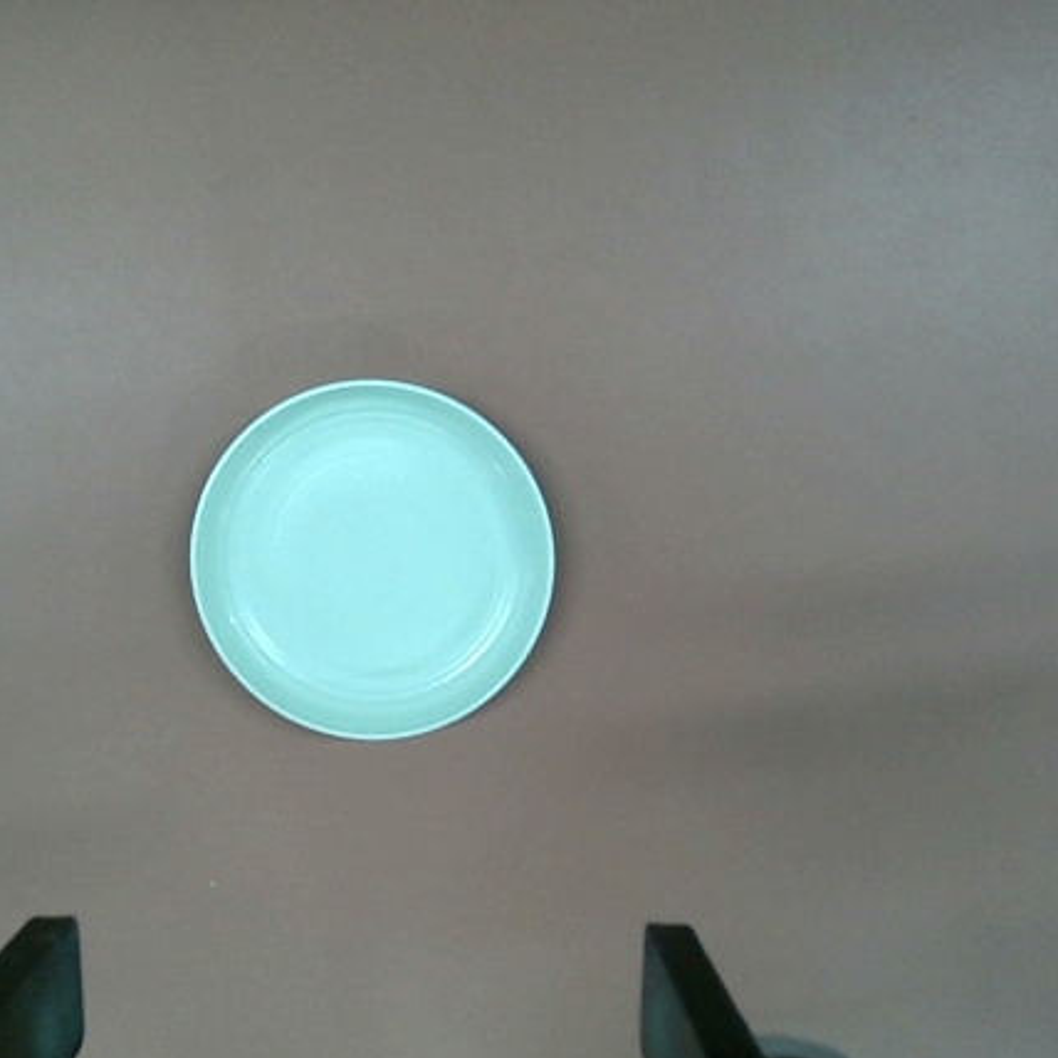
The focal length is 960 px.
How much is the width of the green plate? ~20.1 centimetres.
depth of the green plate ~54.4 centimetres.
